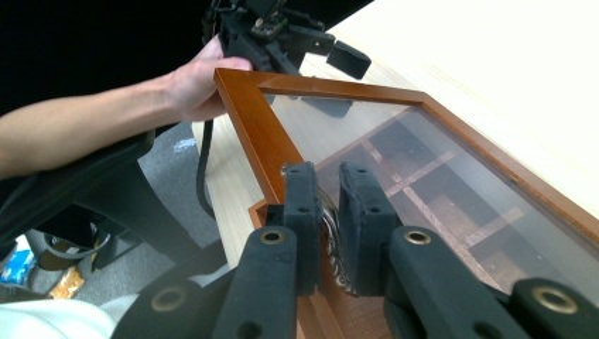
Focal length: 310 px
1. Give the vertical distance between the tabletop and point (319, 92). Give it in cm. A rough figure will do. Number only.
13
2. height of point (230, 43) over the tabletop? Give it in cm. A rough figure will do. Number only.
17
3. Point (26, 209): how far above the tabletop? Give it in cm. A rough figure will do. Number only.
9
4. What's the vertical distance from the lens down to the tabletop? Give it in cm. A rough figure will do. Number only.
28
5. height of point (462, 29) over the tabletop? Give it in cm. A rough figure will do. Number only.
0
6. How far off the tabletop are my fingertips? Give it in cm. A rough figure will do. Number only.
19
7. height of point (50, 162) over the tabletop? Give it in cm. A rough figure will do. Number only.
12
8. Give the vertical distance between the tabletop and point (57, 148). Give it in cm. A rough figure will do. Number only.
13
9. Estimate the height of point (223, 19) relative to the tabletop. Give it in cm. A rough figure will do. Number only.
18
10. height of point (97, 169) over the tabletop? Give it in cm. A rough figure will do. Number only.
9
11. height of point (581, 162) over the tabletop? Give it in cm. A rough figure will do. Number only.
0
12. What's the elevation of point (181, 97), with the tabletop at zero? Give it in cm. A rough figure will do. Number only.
13
